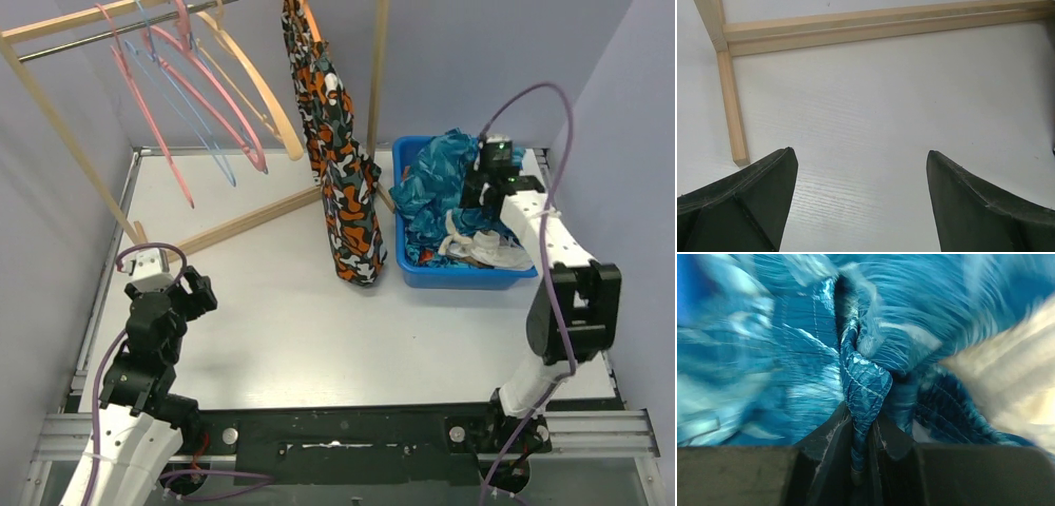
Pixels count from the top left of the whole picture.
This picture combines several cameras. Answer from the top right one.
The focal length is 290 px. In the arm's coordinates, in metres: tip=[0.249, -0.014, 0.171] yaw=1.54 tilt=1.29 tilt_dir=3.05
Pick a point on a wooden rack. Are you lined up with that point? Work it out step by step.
Wooden rack: at (883, 20)
Going straight down, the gripper lands at: (832, 199)
Gap right in the picture ≈ 0.048 m
Gap up in the picture ≈ 0.212 m
Picture right, in the arm's axes = (cos(yaw), sin(yaw)) = (cos(1.54), sin(1.54)) = (0.031, 1.000)
Picture up, in the arm's axes = (-sin(yaw), cos(yaw)) = (-1.000, 0.031)
Move = gap right · picture right + gap up · picture up = 0.048 · (0.031, 1.000) + 0.212 · (-1.000, 0.031) = (-0.211, 0.055) m
Target = tip + move = (0.249, -0.014) + (-0.211, 0.055) = (0.038, 0.041) m
Distance to move = √((-0.211)² + 0.055²) = 0.218 m
Lined up (within 0.02 m)? 0.218 ≥ 0.02, so no
